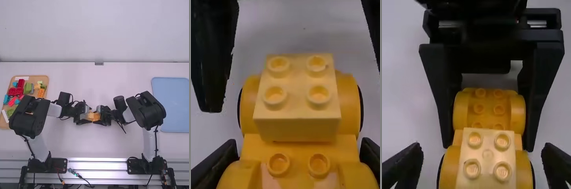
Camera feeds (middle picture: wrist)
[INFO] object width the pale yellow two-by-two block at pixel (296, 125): 30 millimeters
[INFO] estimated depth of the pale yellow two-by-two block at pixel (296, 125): 70 millimeters
